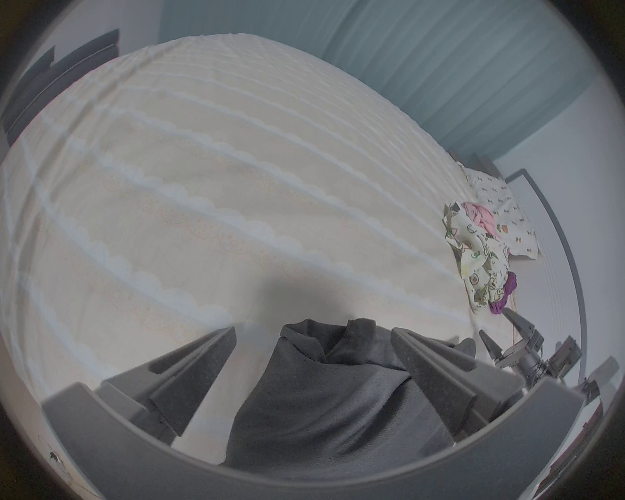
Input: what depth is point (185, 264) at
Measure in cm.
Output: approximately 10.8 centimeters
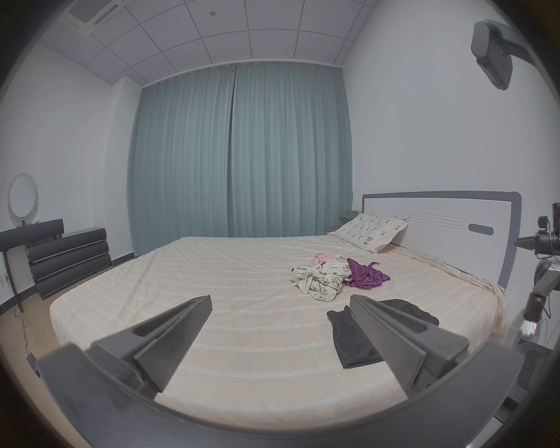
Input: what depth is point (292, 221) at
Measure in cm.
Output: approximately 188.5 centimeters
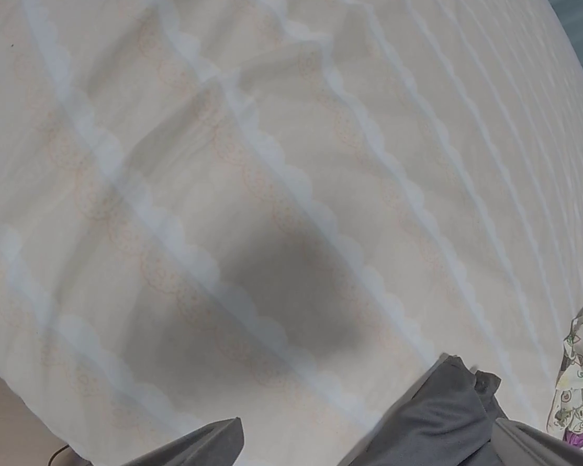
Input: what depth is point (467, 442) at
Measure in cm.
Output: approximately 15.4 centimeters
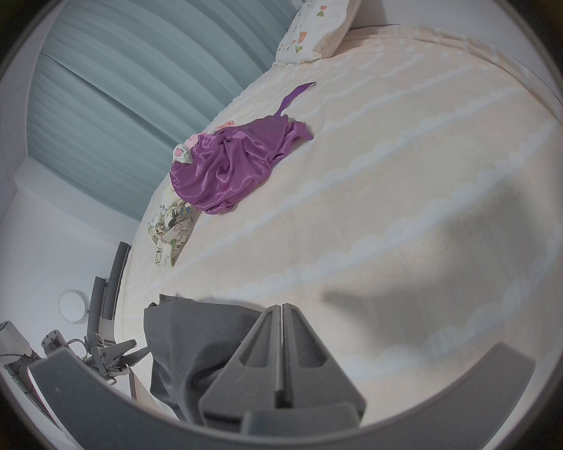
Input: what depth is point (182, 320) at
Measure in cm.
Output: approximately 13.4 centimeters
